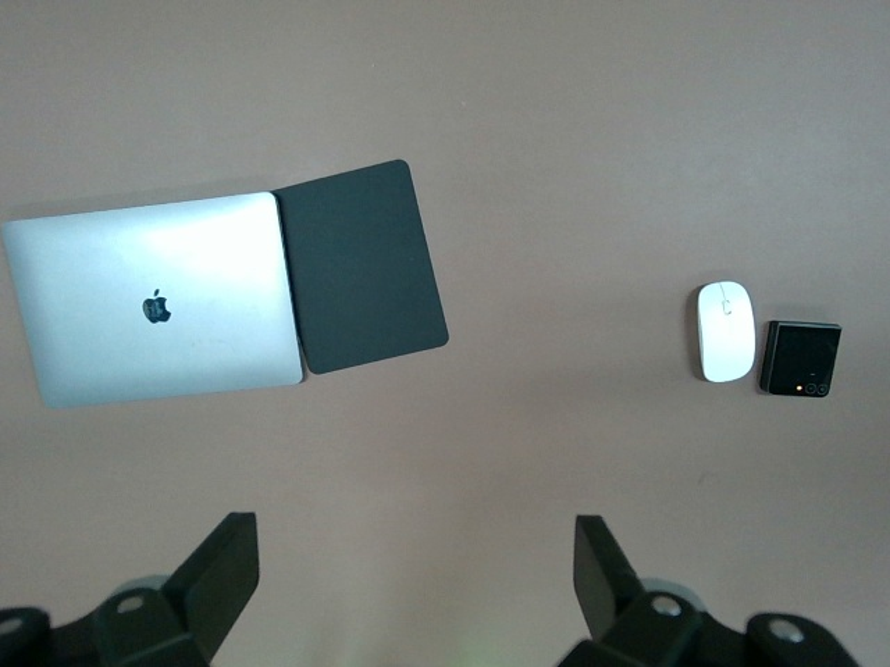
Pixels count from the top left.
Query: The white mouse is bigger than the silver laptop in real life: false or true?
Result: false
Query: If both were equally far from the lens, would the white mouse block more of the view behind it than the silver laptop?
Result: no
Query: Cutting a strip off one side of this photo to lose the silver laptop but keep the white mouse, which side should I cut, left or right?
Result: left
Query: Hauling the silver laptop over to the white mouse, which side of the silver laptop is the trailing side, left or right?
Result: left
